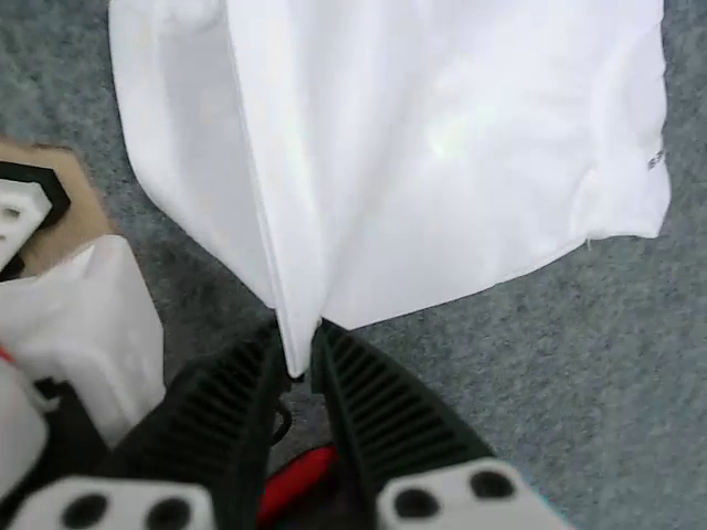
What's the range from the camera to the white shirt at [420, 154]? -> Its depth is about 0.201 m.
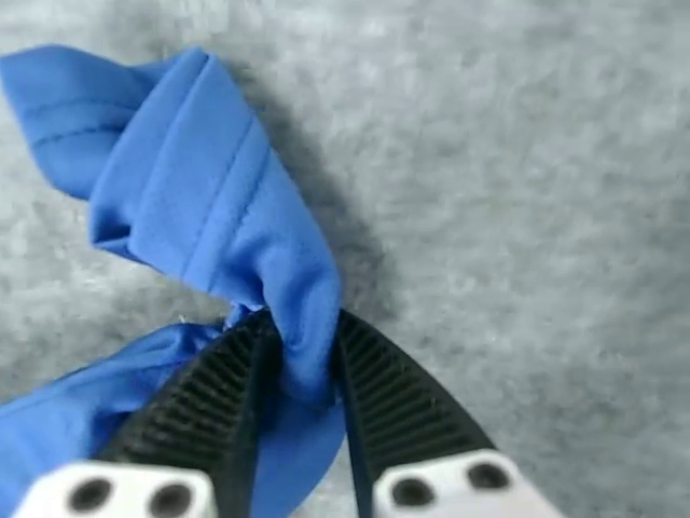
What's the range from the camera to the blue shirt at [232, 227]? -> Its depth is about 0.101 m.
